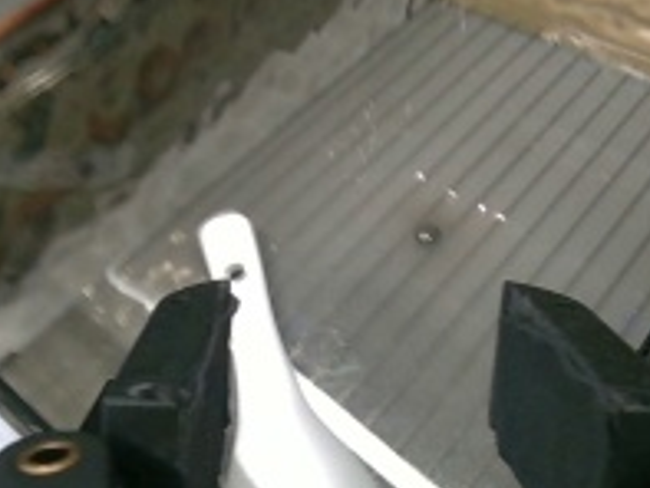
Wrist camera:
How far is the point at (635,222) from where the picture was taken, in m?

around 0.238 m

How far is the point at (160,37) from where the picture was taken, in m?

around 0.207 m

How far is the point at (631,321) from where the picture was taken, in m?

around 0.215 m

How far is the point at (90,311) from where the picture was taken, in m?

around 0.226 m

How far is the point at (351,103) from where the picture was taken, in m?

around 0.280 m

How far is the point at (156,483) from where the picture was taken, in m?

around 0.067 m

